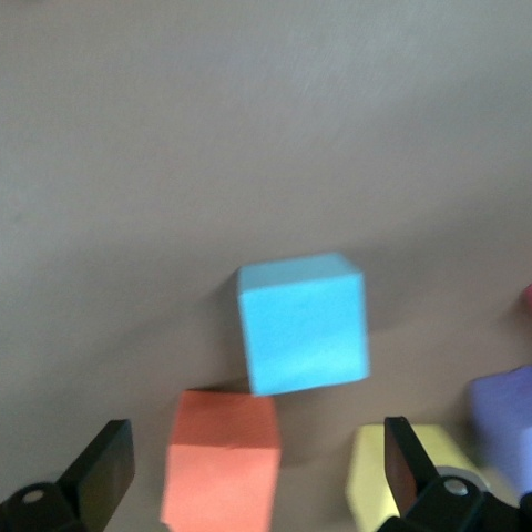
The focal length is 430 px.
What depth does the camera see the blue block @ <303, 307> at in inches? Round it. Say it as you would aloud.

eight inches

